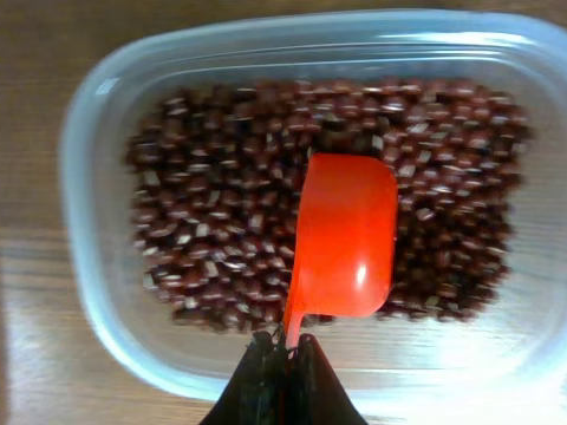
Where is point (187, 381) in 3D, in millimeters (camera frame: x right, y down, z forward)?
(-33, 59, 133)

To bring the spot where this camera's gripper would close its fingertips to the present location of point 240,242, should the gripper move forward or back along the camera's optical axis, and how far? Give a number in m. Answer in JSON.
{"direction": "forward", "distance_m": 0.045}

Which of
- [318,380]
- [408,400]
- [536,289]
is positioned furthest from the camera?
[408,400]

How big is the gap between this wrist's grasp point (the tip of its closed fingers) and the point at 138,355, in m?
0.060

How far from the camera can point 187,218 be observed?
0.137m

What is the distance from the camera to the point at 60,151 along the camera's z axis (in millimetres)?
198

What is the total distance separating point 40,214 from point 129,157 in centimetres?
11.1

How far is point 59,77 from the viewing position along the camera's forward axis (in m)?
0.190

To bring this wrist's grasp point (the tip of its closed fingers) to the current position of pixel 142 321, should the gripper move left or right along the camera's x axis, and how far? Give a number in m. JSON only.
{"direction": "left", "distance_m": 0.051}

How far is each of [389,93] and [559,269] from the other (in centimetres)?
12.4

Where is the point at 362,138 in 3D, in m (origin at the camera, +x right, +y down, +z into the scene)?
(0.027, -0.026, 0.133)

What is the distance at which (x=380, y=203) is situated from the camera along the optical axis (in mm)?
120

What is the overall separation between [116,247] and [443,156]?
4.60 inches

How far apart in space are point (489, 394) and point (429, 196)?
12.5 cm

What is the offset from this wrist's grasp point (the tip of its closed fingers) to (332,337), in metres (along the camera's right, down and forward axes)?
(0.024, 0.030, 0.104)

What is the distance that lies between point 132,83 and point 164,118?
0.056 feet

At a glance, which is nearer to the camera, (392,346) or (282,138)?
(282,138)

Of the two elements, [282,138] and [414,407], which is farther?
[414,407]

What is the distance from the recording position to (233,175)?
134 mm

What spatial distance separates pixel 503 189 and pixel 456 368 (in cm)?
10.7

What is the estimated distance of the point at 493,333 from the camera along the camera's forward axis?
186 millimetres

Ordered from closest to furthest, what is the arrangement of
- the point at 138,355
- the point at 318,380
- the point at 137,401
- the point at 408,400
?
the point at 318,380, the point at 138,355, the point at 408,400, the point at 137,401

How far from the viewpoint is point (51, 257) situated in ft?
0.694

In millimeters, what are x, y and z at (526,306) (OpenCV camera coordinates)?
(117, 45, 182)

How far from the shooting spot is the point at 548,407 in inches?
7.51

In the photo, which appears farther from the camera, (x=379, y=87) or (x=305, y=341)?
(x=379, y=87)

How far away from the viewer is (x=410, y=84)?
0.415ft
